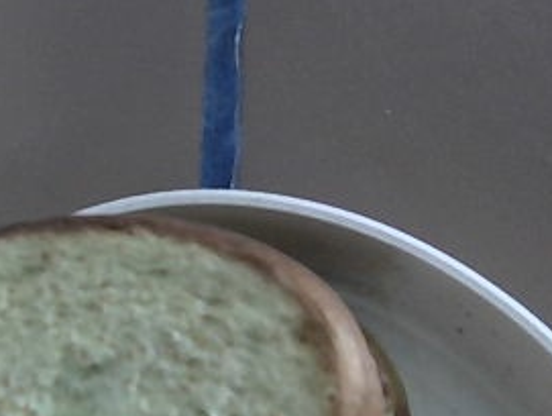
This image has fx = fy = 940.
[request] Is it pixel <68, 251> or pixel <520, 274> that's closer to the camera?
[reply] Pixel <68, 251> is the nearer one.
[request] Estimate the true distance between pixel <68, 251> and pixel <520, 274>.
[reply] Estimated: 0.098m.
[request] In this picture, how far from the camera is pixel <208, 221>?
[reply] 0.215m from the camera.
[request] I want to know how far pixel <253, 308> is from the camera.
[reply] 0.153m from the camera.
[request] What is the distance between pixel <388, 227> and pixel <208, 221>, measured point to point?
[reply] 0.041m
